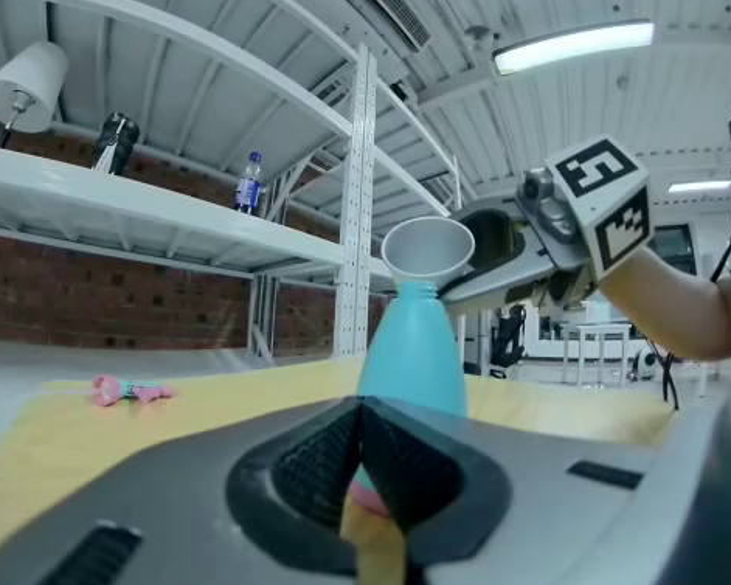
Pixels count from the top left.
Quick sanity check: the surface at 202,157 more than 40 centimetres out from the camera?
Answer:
Yes.
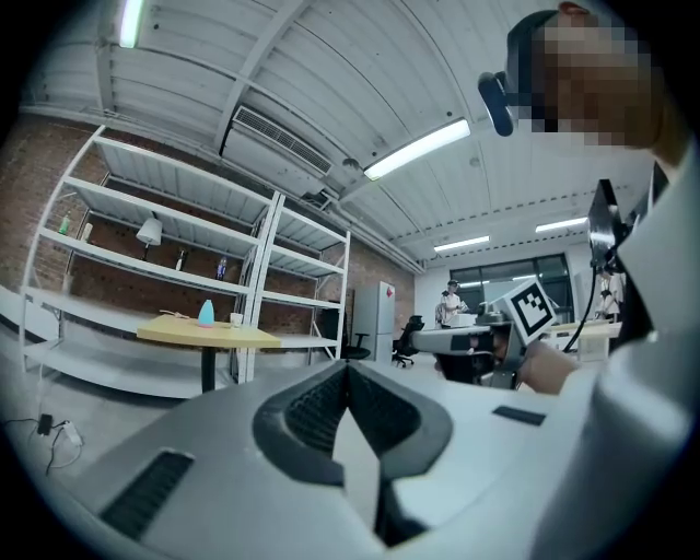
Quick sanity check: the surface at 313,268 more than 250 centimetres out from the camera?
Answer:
No.
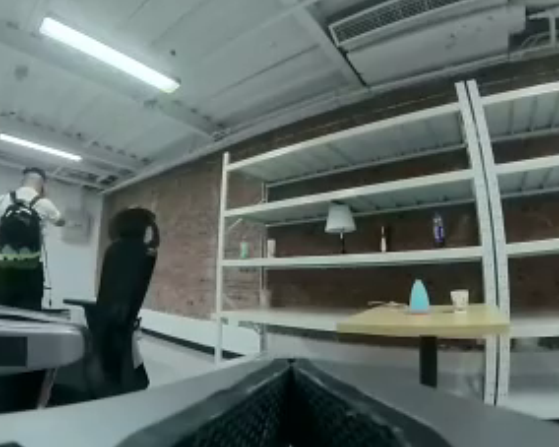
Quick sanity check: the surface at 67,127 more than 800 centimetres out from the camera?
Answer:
No.
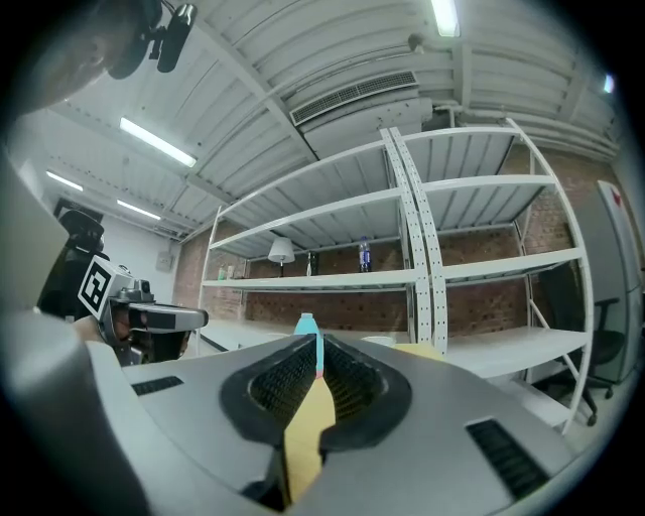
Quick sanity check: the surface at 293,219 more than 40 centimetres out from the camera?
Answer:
Yes.
